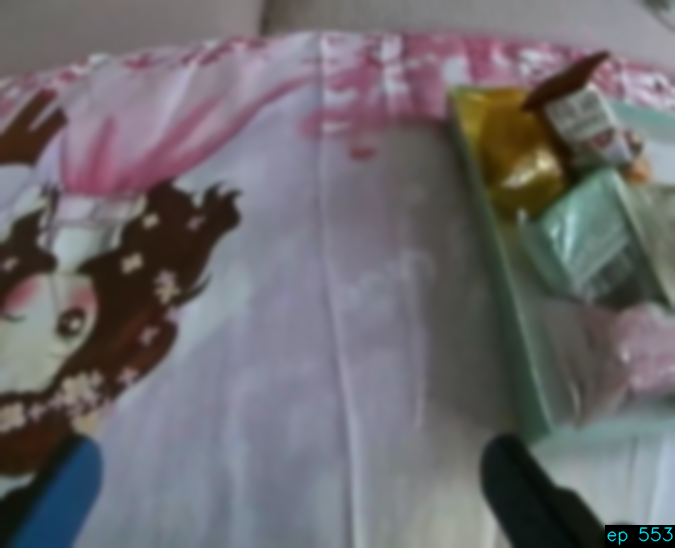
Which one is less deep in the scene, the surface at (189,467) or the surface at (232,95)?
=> surface at (189,467)
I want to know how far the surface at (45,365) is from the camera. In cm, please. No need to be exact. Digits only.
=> 21
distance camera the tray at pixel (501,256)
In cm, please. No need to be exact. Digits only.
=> 21
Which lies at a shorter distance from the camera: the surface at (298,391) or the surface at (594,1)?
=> surface at (298,391)
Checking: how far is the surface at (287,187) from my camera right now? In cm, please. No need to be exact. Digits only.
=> 28
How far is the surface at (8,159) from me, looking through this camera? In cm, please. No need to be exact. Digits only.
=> 30
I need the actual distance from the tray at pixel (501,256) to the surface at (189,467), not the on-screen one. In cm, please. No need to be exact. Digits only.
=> 17
